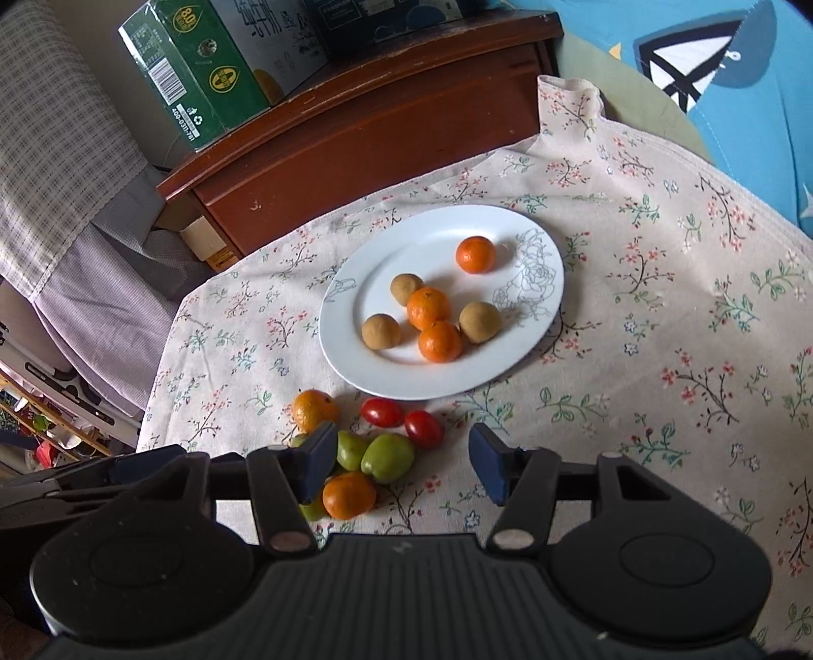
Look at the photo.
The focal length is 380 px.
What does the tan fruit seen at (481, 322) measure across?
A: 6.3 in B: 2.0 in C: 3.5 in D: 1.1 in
D
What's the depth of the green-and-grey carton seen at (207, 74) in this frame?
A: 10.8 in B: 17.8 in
A
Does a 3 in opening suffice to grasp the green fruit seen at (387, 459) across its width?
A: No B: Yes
B
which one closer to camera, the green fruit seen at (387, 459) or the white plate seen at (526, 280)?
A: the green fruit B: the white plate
A
